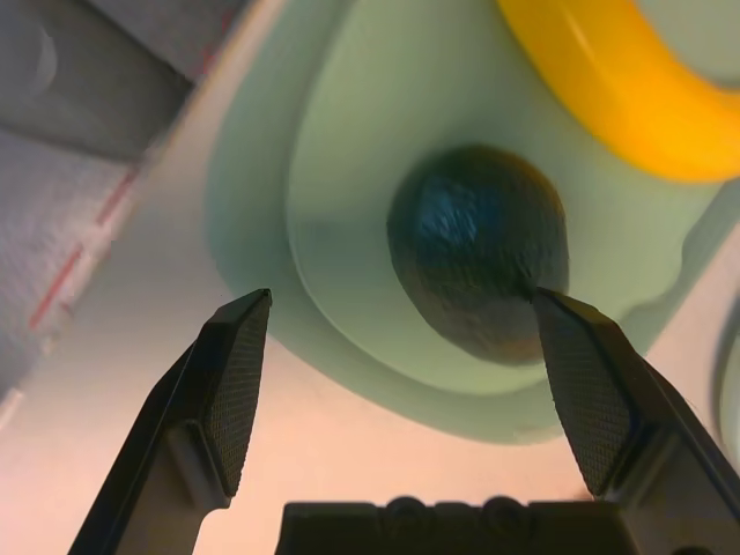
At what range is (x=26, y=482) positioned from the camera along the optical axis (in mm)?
181

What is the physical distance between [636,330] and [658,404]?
16.4cm

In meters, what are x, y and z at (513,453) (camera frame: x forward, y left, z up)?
(0.213, -0.071, -0.083)

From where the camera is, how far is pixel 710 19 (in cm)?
18.3

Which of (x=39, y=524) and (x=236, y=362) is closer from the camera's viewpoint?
(x=236, y=362)

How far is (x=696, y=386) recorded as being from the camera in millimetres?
223

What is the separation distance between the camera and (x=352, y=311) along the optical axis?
18.7 centimetres

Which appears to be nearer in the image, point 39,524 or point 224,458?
point 224,458

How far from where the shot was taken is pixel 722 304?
0.215 m

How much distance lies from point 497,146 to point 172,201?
0.416ft

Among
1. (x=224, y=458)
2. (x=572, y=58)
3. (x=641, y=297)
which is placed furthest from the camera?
(x=641, y=297)

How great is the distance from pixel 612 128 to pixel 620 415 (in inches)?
5.45

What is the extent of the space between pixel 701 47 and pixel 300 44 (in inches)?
6.43

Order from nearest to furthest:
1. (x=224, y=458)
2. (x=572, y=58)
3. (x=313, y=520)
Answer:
1. (x=313, y=520)
2. (x=224, y=458)
3. (x=572, y=58)

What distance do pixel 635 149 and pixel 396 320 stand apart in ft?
0.379

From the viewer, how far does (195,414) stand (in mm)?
81

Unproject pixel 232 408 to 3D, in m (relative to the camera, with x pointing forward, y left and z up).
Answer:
(0.097, 0.028, -0.028)

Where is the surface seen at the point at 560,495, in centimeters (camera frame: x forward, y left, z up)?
(22.3, -9.7, -10.8)

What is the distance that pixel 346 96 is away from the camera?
16.7 centimetres

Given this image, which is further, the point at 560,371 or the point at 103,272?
the point at 103,272

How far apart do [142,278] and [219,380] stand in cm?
10.0

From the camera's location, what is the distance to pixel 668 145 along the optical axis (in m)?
0.170

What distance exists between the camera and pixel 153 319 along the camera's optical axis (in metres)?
0.174
